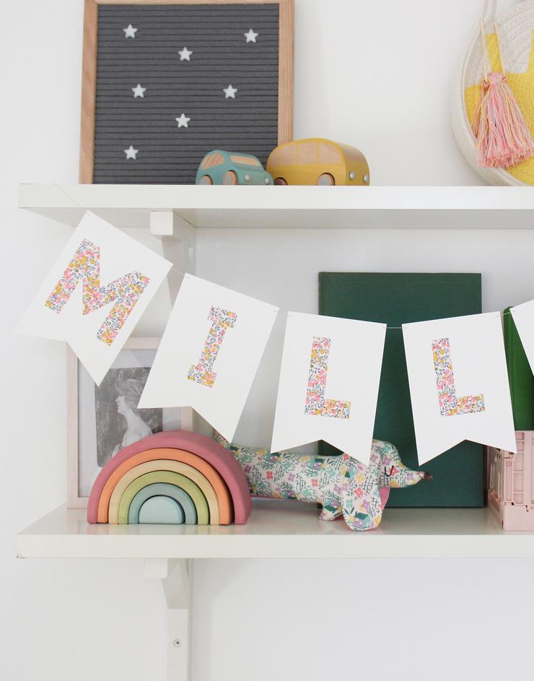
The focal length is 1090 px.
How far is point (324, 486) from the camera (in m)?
1.372
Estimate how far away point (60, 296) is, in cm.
132.5
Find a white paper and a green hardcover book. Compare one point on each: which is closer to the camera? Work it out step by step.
White paper: at (97, 316), depth ≈ 132.2 cm
Green hardcover book: at (395, 385), depth ≈ 147.1 cm
Comparison: 132.2 < 147.1
Answer: white paper
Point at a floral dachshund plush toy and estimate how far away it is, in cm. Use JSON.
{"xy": [327, 480], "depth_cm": 137.2}
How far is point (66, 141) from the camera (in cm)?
151.6
